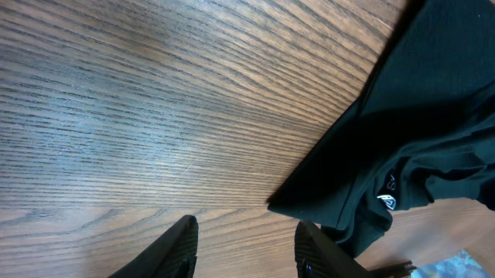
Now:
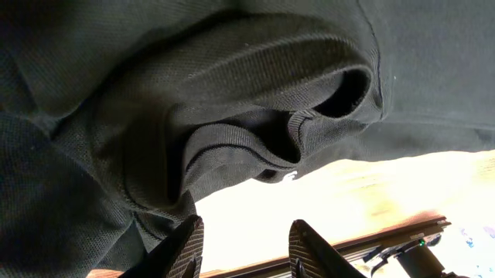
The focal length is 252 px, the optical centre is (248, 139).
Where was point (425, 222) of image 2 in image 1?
[394, 266]
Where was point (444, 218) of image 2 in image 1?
[410, 262]
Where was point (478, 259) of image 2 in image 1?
out of view
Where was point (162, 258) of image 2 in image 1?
on the gripper
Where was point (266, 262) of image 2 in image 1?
out of view
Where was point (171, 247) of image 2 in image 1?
on the gripper
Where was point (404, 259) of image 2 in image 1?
out of view
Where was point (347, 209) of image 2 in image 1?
hidden
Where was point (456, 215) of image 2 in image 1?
[420, 260]
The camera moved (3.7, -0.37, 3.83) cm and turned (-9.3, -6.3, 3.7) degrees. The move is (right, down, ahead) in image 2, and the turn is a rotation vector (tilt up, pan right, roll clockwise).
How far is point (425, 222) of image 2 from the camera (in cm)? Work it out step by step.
Match in image 1: (394, 266)
Lens distortion: small
With the camera's turn undone = (394, 266) rotated by (9.3, 6.3, -3.7) degrees = (429, 215)
Disparity in y = 215 - 222 = -7 px, too small to triangulate
Estimated depth ~ 52.7 cm
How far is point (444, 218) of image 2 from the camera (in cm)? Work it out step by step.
Match in image 1: (410, 262)
Lens distortion: small
With the camera's turn undone = (410, 262) rotated by (9.3, 6.3, -3.7) degrees = (447, 211)
Disparity in y = 211 - 218 = -7 px, too small to triangulate
Estimated depth ~ 57.4 cm
